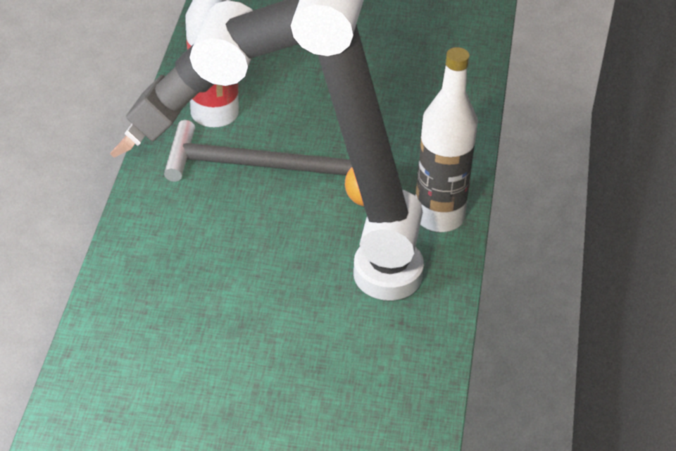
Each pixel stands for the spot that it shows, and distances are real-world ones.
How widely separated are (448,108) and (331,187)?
28.1cm

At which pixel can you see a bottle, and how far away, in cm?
(447, 149), 202.0 cm

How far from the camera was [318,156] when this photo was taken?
220.5 cm

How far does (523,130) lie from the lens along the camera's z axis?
342.2 centimetres

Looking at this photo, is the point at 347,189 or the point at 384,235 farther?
the point at 347,189

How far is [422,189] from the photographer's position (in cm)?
209.8

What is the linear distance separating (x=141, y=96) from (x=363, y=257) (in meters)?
0.383

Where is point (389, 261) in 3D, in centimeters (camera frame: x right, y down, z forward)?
(7.0, 4.9, 198.8)

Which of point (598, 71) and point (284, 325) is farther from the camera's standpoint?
point (598, 71)

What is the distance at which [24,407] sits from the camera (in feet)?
9.217

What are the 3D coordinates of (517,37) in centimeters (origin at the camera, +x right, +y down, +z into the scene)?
(45.4, -47.3, 366.8)

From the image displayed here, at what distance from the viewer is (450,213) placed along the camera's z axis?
6.927ft

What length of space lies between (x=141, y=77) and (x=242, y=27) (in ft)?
5.698

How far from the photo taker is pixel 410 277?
6.635 ft

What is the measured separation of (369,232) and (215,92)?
0.417 m

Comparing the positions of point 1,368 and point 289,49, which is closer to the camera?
point 289,49

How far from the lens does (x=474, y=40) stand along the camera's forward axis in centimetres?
245.5

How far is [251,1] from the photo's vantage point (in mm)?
2511
